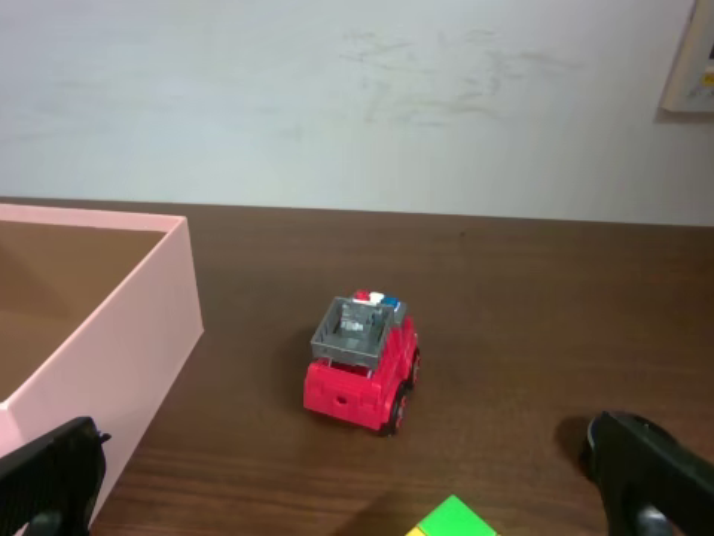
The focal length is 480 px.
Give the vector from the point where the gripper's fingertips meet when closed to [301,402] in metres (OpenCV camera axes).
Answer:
(-0.034, 0.059, 0.239)

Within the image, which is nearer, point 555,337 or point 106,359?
point 106,359

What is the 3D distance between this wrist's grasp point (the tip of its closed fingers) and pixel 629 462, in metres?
0.05

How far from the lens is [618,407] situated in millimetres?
347

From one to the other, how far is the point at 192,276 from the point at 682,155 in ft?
1.89

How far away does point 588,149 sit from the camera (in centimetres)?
59.2

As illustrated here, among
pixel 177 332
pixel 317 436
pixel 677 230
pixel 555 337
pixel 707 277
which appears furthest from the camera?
pixel 677 230

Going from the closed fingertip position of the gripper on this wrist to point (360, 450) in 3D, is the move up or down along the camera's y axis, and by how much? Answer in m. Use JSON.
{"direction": "down", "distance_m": 0.080}

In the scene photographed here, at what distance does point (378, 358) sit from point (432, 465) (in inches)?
3.33

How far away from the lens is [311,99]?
0.57 m

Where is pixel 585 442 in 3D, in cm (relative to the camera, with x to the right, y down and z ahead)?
(14.7, 11.3, 31.7)

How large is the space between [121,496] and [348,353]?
5.97 inches

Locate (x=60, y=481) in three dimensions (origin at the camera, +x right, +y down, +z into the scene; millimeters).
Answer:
(-51, 36, 79)

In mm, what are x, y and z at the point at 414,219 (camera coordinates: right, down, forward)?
(71, -61, 615)

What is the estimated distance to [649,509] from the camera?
81 millimetres

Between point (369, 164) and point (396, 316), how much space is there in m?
0.36

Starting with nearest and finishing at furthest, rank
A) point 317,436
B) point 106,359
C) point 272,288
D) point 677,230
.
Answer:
1. point 106,359
2. point 317,436
3. point 272,288
4. point 677,230

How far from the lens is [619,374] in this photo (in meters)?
0.38

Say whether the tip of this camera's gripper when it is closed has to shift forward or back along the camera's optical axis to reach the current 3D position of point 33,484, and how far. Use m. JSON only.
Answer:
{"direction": "back", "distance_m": 0.022}

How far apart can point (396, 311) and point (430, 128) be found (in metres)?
0.36

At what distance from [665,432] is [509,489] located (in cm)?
12.2

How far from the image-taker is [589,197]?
24.52 inches

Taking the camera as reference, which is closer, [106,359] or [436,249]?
[106,359]

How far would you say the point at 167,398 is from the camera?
0.33 metres

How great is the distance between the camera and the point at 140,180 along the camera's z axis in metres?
0.63

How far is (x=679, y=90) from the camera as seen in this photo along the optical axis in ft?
1.78

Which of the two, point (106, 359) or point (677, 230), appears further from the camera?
point (677, 230)
